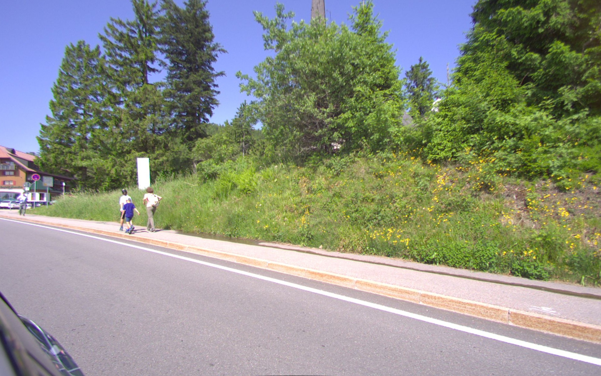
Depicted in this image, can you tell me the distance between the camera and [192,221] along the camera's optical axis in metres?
12.5

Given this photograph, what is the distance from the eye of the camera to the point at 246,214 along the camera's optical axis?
441 inches

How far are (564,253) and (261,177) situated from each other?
32.2ft

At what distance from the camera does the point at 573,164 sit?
6925 mm

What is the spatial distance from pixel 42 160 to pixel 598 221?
4179 cm

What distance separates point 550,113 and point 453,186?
284 centimetres

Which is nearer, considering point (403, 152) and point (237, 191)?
point (403, 152)

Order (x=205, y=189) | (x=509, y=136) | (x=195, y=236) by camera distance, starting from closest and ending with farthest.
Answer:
(x=509, y=136)
(x=195, y=236)
(x=205, y=189)

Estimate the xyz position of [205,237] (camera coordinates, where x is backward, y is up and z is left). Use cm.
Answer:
(-1178, -184, 340)

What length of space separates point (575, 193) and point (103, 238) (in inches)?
527

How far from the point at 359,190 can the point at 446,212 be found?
93.4 inches

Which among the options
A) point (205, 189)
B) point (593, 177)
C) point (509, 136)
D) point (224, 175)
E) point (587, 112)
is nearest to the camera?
point (593, 177)

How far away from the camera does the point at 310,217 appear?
9.14 m

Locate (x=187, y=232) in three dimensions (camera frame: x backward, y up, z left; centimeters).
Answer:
(-1215, -174, 421)

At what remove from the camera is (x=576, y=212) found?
591cm

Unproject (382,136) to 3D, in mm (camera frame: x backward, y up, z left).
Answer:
(-10542, 1660, -2921)

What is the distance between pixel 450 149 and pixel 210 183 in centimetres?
1028

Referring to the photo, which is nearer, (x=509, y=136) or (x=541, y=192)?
(x=541, y=192)

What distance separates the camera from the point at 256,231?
10219mm

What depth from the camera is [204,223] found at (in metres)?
12.0

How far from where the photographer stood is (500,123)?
8.11 metres

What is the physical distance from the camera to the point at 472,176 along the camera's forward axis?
799cm

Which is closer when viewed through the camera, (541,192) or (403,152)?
(541,192)
